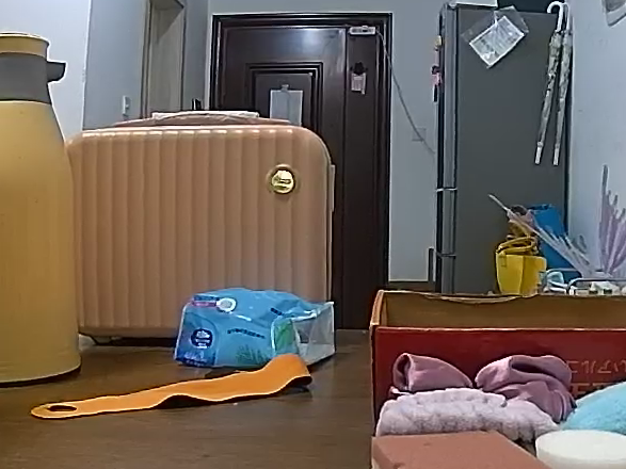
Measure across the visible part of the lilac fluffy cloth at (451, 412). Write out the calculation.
Physical span ≈ 9.6 cm
Edge pixels: (382, 408), (550, 418)
Span in the image = √((550 − 382)² + (418 − 408)²) = 168 px
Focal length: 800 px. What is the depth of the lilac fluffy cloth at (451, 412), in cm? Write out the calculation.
Depth = focal length × physical span / span in the image = 800 × 9.6 / 168 = 45.7 cm
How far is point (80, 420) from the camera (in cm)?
53.4
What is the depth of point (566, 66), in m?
3.34
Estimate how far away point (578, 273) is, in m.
2.79
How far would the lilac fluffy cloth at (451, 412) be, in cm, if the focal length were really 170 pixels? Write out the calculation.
Depth = focal length × physical span / span in the image = 170 × 9.6 / 168 = 9.7 cm
